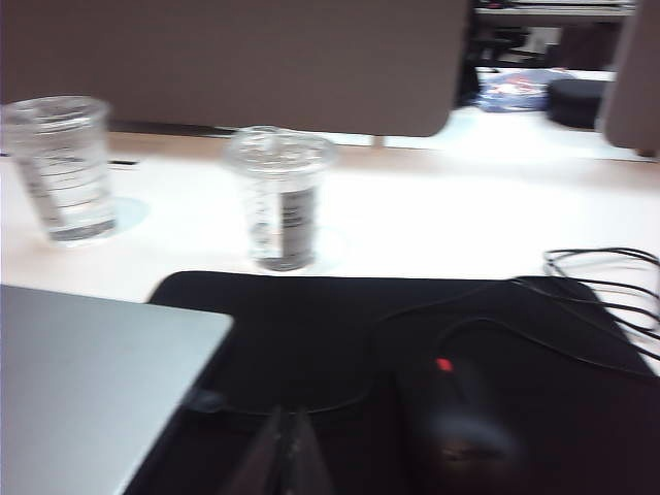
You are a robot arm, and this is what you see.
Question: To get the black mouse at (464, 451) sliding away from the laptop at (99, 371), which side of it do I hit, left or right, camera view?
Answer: left

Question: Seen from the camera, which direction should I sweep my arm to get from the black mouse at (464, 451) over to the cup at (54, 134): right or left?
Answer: left

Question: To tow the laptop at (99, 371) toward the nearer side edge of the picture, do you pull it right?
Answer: no

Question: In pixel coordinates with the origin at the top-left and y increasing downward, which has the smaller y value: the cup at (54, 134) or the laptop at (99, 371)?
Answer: the cup

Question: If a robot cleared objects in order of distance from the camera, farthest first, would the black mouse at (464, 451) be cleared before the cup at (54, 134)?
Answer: no

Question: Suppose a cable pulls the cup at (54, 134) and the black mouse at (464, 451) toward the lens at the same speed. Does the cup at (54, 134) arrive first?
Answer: no

